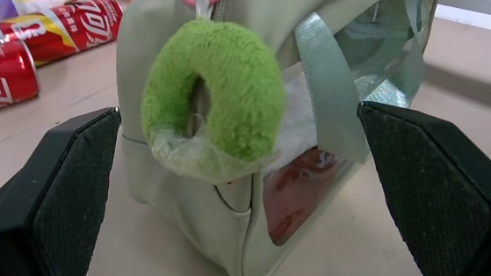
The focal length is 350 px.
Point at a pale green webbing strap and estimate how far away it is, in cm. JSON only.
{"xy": [329, 83], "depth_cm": 15.4}
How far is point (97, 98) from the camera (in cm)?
34.2
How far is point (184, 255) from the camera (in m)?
0.206
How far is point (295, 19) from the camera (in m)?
0.138
